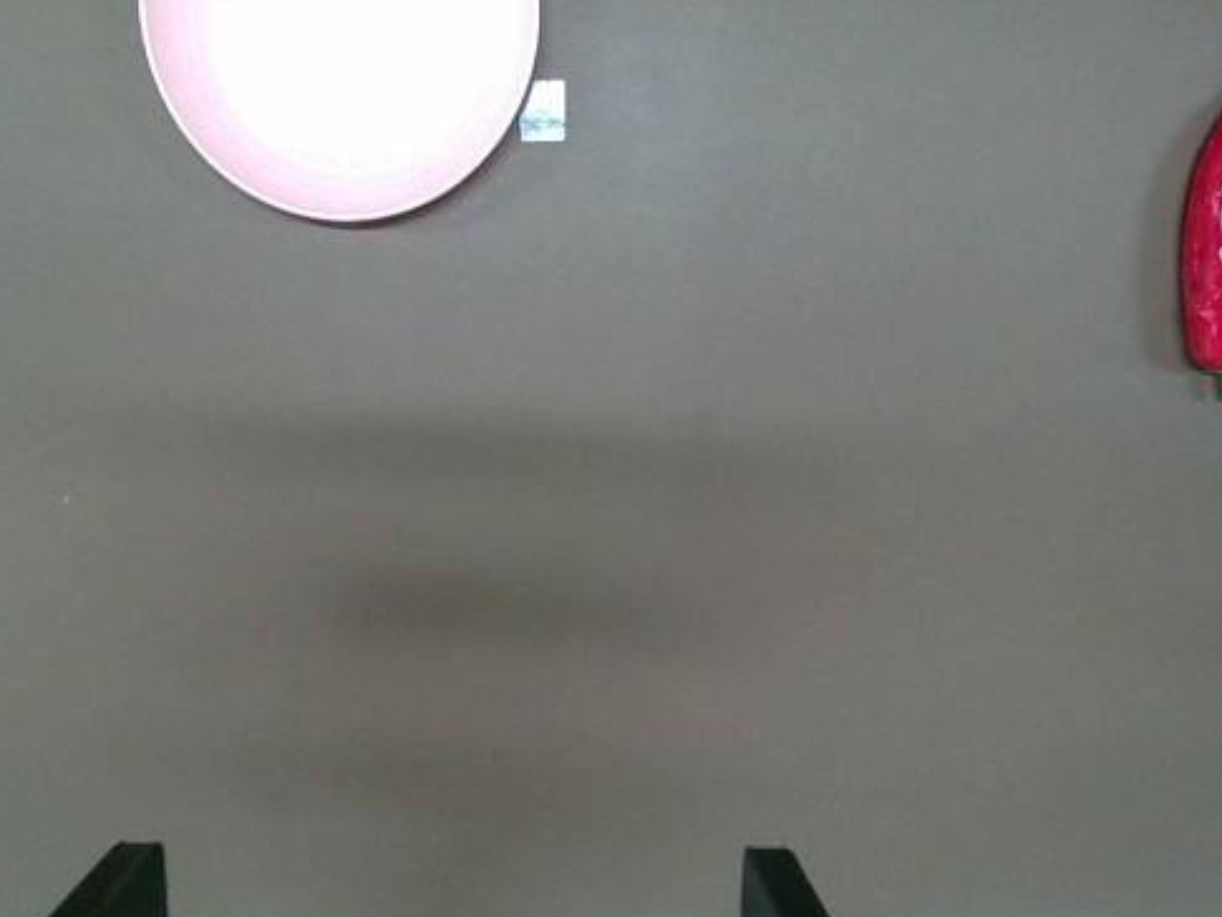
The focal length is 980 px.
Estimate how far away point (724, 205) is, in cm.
52.1
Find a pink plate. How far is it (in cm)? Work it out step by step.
Position in the image: (341, 31)
Opposite edges: (147, 51), (532, 51)
Size in pixels = 532 - 147 = 385 px
True size ≈ 19.1 cm
Depth = focal length × true size / size in pixels = 980 × 19.1 / 385 = 48.6 cm
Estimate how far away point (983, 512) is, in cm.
56.1
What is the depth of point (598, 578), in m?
0.57
